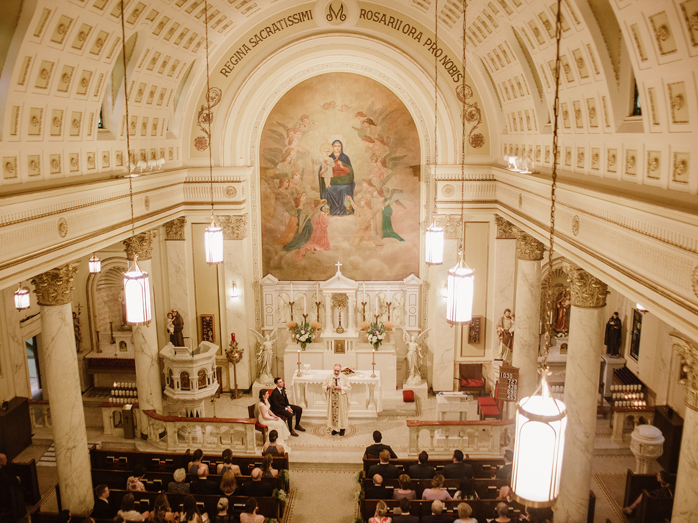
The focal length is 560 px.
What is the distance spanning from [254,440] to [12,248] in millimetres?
7651

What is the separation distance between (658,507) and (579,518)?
1770mm

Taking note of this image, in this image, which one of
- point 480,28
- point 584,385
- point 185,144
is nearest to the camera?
point 584,385

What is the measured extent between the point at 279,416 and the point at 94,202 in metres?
7.32

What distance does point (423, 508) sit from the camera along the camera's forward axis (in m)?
10.3

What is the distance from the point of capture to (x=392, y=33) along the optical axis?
53.0 feet

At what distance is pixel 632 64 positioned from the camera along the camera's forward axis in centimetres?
790

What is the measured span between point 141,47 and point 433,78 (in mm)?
8147

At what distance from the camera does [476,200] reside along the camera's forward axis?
16935mm

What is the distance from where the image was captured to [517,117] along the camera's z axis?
14.1 m

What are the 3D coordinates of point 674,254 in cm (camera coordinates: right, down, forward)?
(416, -9, 729)

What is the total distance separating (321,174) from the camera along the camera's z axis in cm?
1867

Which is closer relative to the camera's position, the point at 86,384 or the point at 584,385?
the point at 584,385

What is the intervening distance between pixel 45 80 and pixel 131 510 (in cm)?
750

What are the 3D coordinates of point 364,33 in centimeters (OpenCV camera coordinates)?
(45, -661, 1632)

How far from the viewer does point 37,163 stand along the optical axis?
972 cm

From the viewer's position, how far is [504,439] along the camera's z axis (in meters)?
14.3

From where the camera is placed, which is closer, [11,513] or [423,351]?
[11,513]

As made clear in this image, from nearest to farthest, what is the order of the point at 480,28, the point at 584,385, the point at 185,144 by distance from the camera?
the point at 584,385
the point at 480,28
the point at 185,144

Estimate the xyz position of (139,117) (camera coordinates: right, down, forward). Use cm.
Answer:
(-508, -349, 1354)

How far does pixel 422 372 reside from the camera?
18643 millimetres

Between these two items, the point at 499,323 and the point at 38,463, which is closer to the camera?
the point at 38,463

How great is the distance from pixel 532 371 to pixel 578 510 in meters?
4.39
